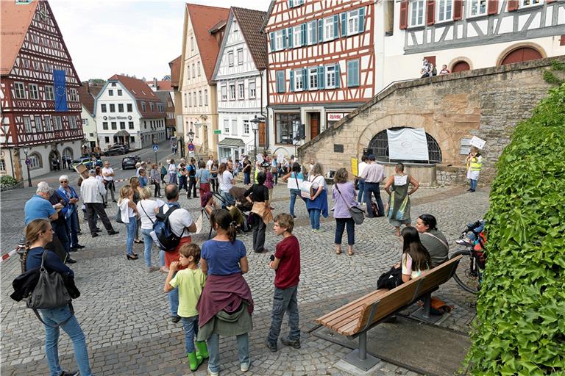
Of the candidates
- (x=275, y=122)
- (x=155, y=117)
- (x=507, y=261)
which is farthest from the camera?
(x=155, y=117)

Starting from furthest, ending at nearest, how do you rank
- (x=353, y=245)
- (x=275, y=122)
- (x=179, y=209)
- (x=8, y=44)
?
(x=8, y=44) → (x=275, y=122) → (x=353, y=245) → (x=179, y=209)

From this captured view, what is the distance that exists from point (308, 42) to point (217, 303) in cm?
2421

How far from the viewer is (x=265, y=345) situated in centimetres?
526

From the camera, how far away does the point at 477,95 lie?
15547mm

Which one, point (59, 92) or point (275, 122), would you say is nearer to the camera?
point (275, 122)

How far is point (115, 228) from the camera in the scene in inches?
495

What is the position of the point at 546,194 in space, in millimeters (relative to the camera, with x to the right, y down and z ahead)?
(1907, 51, 3021)

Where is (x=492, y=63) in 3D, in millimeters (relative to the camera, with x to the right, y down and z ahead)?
(8994, -5339, 17891)

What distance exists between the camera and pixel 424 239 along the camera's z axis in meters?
5.66

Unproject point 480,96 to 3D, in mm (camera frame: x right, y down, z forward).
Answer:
(7320, -3394, 15484)

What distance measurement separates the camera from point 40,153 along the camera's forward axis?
41.0 meters

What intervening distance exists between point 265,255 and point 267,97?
76.9 ft

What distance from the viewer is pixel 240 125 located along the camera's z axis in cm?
3556

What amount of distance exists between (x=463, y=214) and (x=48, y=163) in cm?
4235

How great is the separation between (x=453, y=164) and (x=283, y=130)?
50.7 ft

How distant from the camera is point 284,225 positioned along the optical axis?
5000mm

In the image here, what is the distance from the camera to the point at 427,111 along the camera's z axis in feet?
55.8

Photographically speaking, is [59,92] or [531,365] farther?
[59,92]

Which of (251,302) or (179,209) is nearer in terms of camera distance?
(251,302)

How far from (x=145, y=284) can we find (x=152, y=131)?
70662mm

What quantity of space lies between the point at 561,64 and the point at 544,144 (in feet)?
39.7

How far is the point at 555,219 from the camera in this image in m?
2.75
